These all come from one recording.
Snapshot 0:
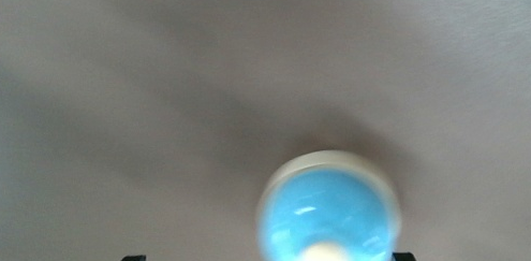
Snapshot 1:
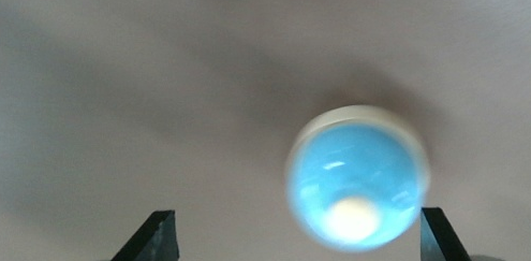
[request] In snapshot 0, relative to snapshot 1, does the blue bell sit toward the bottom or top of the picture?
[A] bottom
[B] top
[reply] A
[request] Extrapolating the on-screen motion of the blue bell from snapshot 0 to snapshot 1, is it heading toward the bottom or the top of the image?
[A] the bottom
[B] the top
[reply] B
